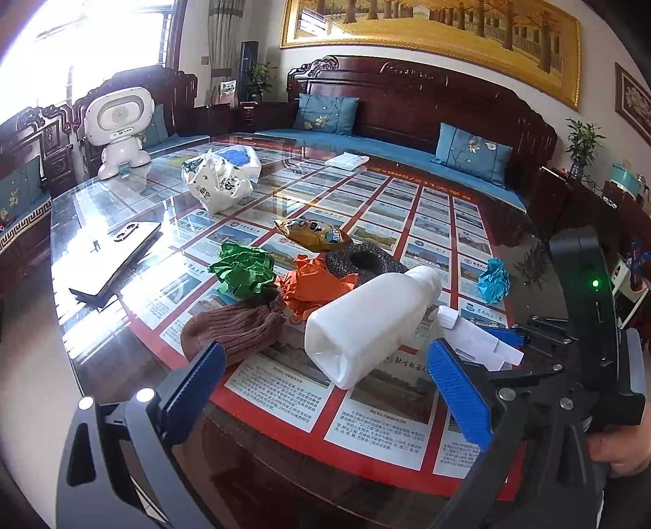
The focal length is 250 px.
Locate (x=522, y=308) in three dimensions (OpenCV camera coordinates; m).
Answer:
(0.264, 0.049, 0.260)

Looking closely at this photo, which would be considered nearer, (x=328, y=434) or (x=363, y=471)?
(x=363, y=471)

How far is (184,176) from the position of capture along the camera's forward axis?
351mm

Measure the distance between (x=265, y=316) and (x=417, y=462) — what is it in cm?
16.0

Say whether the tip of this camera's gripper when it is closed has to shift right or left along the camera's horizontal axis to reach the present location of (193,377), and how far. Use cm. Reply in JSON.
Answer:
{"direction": "left", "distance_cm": 5.0}

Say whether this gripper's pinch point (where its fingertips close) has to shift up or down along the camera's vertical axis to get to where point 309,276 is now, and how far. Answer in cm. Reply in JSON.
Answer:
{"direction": "up", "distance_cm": 3.1}

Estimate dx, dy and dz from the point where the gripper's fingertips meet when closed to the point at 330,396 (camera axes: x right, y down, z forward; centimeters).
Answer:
(0.3, 5.6, 3.5)

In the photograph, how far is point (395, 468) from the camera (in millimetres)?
124

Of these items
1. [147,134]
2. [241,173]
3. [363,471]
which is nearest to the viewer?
[363,471]

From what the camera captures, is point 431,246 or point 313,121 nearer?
point 431,246

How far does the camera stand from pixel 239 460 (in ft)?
0.394

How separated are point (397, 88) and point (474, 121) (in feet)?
1.894

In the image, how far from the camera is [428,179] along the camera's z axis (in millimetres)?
659

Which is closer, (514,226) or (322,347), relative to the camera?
(322,347)

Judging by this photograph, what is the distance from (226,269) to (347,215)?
0.756 ft

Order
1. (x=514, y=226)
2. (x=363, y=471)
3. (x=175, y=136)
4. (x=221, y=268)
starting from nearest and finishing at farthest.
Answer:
(x=363, y=471) → (x=221, y=268) → (x=514, y=226) → (x=175, y=136)

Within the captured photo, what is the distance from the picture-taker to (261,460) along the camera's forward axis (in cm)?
12.3

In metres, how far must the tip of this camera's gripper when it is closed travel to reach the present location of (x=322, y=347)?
0.044

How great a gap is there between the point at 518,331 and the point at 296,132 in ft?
5.837

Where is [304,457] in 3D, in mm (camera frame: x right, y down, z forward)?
(-14, 120, 128)

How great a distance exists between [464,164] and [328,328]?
4.994 ft

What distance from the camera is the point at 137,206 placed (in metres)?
0.373

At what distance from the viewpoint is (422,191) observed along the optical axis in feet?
1.818

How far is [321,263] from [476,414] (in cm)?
16.7

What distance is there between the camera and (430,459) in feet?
0.419

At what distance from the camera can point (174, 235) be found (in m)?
0.305

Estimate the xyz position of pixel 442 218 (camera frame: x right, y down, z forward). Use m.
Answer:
(0.221, -0.102, 0.438)
